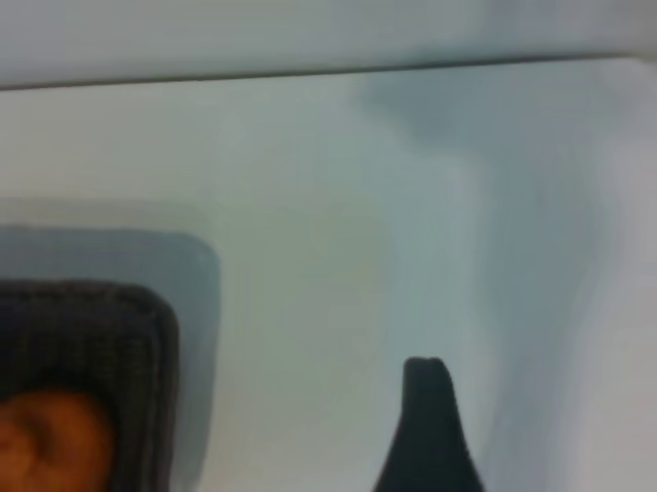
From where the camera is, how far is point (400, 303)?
395 millimetres

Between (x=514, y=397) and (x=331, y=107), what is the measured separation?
26.3 centimetres

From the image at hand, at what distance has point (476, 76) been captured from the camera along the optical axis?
1.416 ft

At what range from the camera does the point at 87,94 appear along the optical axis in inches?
17.93

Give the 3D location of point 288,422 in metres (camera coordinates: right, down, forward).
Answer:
(-0.031, 0.135, 0.379)

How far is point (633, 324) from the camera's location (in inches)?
14.98

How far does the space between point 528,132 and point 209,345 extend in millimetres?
297

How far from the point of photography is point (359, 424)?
37.5 centimetres

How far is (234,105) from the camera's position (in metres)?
0.442

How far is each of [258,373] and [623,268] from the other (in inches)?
11.02

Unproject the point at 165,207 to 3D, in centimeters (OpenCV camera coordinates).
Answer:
(-13.4, -2.2, 42.6)

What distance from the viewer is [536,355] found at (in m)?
0.380

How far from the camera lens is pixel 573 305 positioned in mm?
387

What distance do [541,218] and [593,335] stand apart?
3.62 inches

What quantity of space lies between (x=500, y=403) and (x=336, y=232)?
17.1cm

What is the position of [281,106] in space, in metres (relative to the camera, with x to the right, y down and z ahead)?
(-0.042, -0.107, 0.438)

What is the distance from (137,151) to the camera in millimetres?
440

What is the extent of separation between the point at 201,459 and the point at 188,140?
0.248 m
